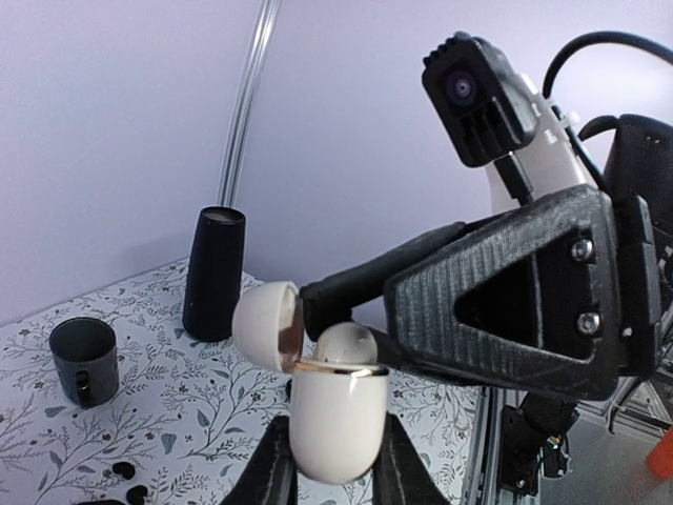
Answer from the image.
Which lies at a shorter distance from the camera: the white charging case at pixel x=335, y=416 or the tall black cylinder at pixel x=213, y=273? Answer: It's the white charging case.
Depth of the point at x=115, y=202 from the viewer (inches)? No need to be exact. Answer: Depth: 22 inches.
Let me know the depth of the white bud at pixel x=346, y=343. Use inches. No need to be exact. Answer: It's 3 inches away.
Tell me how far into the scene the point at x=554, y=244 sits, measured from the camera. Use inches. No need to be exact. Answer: The point at x=554, y=244 sits about 4 inches away.
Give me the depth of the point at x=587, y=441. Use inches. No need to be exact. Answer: It's roughly 20 inches from the lens.
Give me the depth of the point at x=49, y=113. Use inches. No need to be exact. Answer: Maybe 15 inches.
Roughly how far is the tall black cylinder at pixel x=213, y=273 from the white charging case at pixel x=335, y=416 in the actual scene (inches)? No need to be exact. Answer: Estimated: 19 inches.
